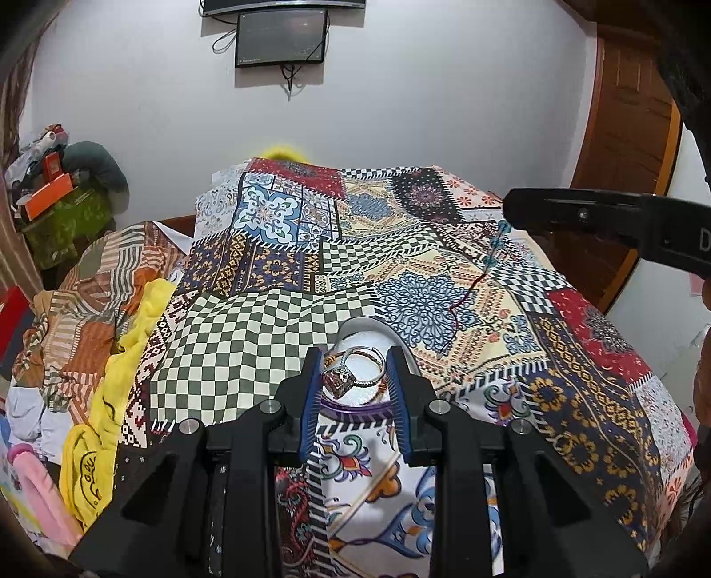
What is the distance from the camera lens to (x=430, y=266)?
15.18 inches

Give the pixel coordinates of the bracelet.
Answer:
[495, 242]

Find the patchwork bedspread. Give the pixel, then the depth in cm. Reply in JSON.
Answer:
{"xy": [445, 289], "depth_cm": 34.1}

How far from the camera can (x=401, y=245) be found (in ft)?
1.442

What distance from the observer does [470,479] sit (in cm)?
4.9

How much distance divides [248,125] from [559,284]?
135.1 centimetres

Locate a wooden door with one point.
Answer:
(631, 134)

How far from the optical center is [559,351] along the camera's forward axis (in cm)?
25.2

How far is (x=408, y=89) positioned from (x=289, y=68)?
1.940 feet

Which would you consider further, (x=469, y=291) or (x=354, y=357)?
(x=469, y=291)

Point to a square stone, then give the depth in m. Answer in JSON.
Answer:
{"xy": [341, 378], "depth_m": 0.231}

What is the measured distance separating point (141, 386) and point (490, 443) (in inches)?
12.82

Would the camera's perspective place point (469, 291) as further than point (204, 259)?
No

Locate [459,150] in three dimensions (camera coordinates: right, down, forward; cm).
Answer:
(59.6, -78.8, 136.6)

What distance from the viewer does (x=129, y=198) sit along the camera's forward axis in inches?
42.45

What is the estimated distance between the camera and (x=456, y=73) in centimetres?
104.6

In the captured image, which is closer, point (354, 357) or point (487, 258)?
point (354, 357)

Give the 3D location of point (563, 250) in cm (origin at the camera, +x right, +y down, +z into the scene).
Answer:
(157.7, -27.7, 163.4)

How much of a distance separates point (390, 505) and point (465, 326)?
0.665 ft

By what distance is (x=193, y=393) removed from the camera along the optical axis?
216mm

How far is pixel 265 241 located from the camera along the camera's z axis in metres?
0.446
